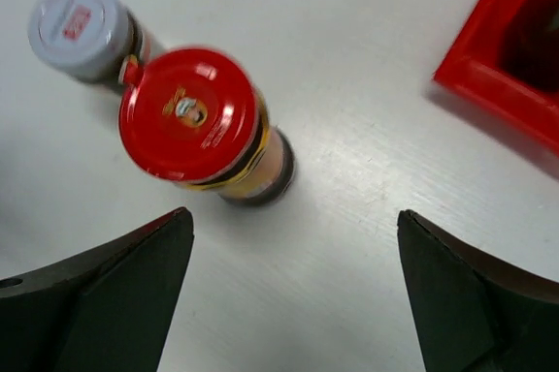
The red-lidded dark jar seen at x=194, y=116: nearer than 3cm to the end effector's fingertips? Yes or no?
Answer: No.
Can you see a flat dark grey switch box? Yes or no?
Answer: No.
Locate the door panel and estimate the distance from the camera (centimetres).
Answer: Door panel not visible.
